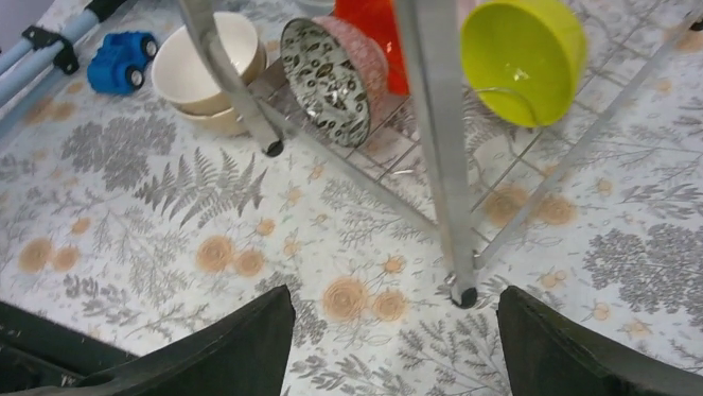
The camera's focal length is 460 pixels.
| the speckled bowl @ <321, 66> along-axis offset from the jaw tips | 32.9 cm |
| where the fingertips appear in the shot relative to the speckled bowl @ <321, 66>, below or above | below |
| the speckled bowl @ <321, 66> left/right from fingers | left: 7.2 cm |
